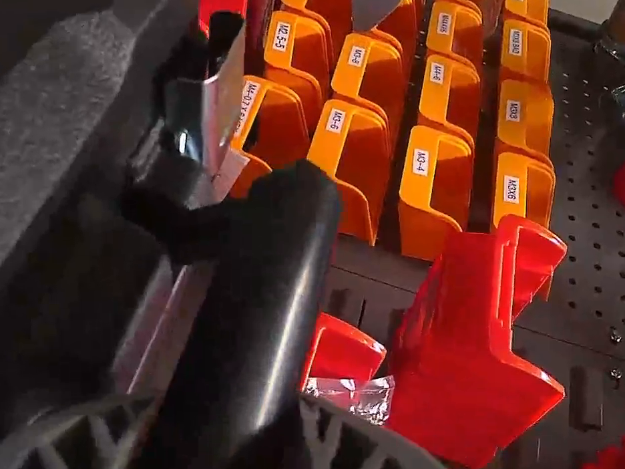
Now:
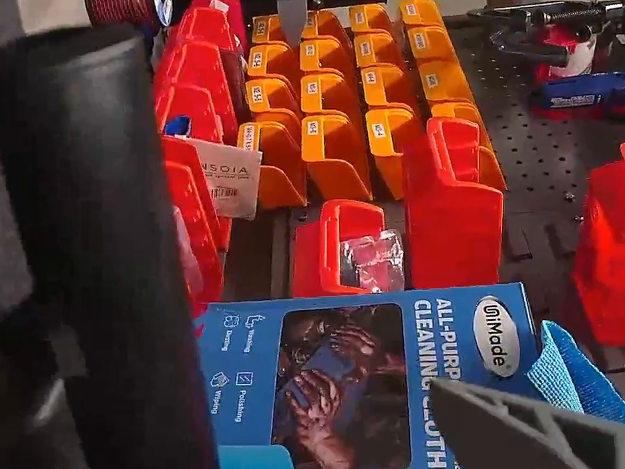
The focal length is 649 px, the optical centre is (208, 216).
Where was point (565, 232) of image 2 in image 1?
[595, 390]
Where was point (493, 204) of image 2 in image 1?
[547, 400]
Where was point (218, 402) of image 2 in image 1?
out of view
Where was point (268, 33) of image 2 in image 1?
out of view
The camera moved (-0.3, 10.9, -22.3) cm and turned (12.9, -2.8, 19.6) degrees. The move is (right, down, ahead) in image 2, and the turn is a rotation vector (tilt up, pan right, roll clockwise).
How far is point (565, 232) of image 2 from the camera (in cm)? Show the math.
Match in image 1: (595, 390)
Lens distortion: too large to triangulate
Depth ≈ 66.9 cm
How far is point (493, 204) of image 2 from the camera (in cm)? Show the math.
Match in image 1: (547, 400)
Lens distortion: too large to triangulate
Depth ≈ 52.3 cm
